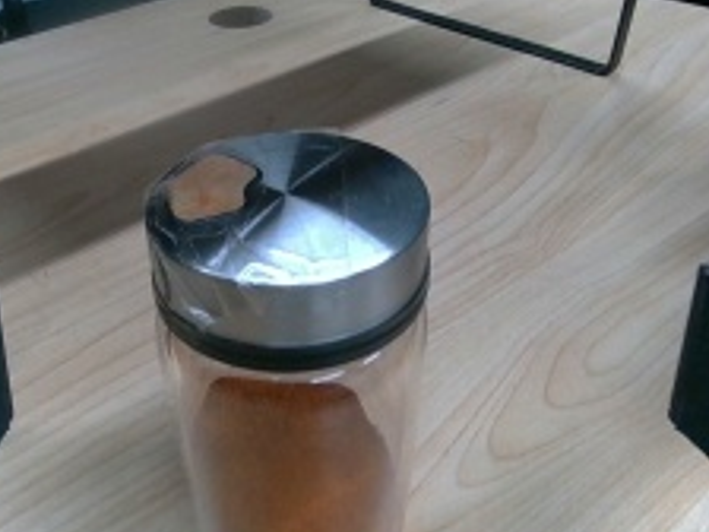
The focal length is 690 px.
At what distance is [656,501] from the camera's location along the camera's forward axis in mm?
147

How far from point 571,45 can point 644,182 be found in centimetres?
13.2

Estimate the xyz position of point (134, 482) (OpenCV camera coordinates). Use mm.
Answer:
(-47, 46, 143)

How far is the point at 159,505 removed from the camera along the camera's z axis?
0.456 ft

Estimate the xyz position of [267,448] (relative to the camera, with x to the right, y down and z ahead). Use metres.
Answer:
(-0.012, 0.025, 0.096)

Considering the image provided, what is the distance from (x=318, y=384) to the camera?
0.090 meters

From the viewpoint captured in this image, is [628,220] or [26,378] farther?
[628,220]

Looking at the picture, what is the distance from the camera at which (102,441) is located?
0.150 meters

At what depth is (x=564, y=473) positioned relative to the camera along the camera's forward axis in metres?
0.151

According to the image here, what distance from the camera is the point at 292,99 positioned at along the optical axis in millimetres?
296

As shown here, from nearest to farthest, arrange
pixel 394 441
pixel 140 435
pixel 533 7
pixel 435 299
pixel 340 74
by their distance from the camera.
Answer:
1. pixel 394 441
2. pixel 140 435
3. pixel 435 299
4. pixel 340 74
5. pixel 533 7

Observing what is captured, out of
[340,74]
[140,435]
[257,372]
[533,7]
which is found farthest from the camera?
[533,7]

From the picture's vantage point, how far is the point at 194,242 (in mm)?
86

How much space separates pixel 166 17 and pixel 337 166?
33.2 cm

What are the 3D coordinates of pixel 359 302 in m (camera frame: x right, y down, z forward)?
(0.000, 0.004, 0.085)

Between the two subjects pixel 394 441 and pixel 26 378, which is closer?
pixel 394 441

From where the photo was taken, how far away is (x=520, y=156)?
0.260 meters

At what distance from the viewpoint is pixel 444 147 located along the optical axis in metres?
0.265

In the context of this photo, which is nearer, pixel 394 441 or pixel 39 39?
pixel 394 441

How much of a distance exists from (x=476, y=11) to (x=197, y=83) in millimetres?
176

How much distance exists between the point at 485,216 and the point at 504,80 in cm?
11.3

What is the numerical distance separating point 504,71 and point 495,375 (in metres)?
0.194

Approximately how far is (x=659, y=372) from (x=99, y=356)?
138 millimetres
